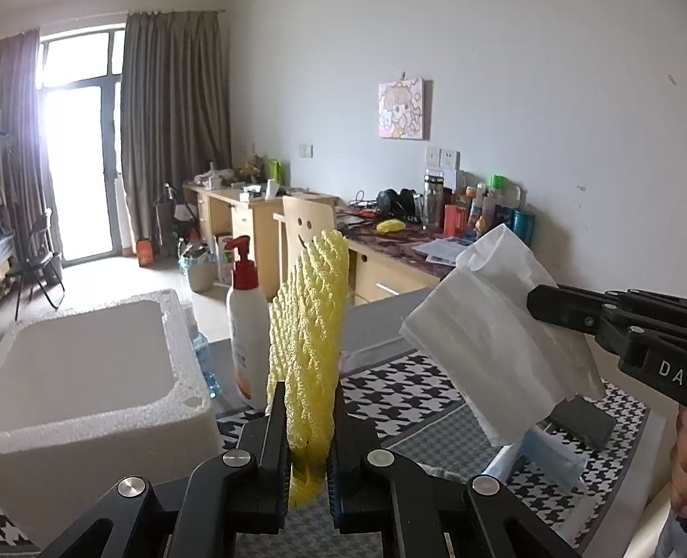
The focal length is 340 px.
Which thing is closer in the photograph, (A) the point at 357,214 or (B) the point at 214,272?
(A) the point at 357,214

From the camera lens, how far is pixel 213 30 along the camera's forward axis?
287.2 cm

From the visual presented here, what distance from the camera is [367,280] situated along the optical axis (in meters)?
1.10

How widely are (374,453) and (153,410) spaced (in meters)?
0.13

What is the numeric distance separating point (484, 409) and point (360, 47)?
6.518 ft

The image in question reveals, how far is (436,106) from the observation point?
135.8cm

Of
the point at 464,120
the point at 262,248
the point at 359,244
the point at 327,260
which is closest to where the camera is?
the point at 327,260

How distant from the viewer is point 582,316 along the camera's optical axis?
0.470ft

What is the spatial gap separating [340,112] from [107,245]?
287.7 centimetres

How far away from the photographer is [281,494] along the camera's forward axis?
0.215 ft

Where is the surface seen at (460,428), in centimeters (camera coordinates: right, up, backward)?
(14.0, -17.0, -35.7)

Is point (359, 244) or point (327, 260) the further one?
point (359, 244)

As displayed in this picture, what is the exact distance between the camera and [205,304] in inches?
89.11

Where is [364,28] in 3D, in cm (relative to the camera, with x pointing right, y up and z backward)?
(15.7, 139.3, -153.8)

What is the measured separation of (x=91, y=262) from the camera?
2968 mm

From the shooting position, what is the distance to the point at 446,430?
1.164 ft

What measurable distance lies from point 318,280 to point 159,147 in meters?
3.69

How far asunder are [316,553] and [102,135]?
154.66 inches

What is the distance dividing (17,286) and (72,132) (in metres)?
1.67

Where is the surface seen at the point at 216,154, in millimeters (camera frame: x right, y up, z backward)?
(-1344, 1378, -3390)

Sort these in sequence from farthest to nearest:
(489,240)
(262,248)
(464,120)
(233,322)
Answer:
(262,248) → (464,120) → (233,322) → (489,240)

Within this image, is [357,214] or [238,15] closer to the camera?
[357,214]

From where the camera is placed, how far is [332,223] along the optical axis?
111.9 centimetres
